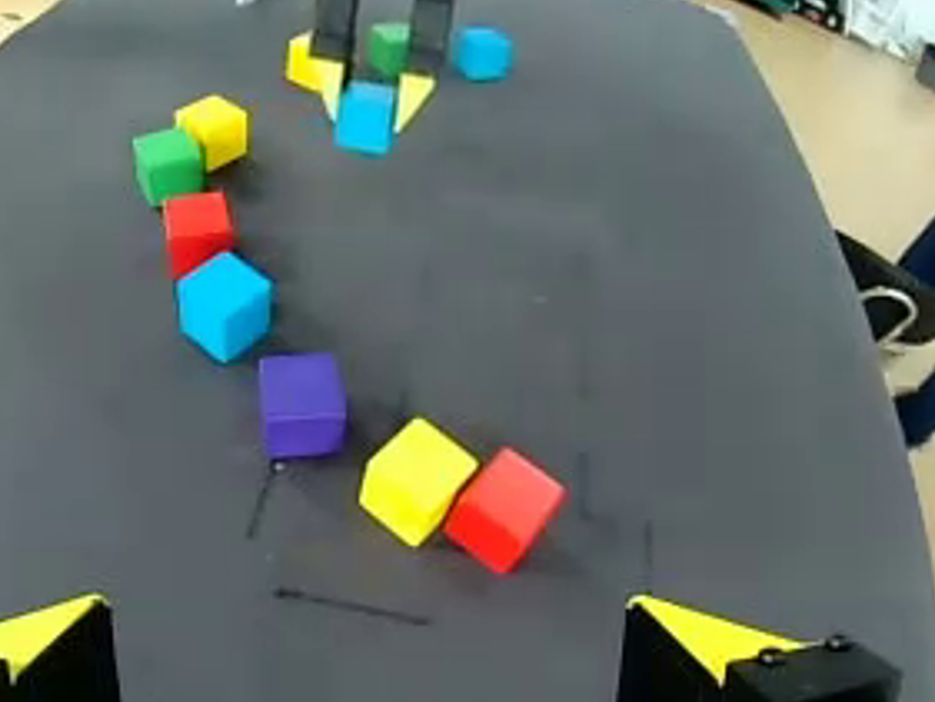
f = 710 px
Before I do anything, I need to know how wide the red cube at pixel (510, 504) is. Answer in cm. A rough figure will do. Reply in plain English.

My estimate is 3 cm.

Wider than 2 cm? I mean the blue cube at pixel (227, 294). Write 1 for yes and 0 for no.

1

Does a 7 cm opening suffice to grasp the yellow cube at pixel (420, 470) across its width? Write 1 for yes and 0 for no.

1

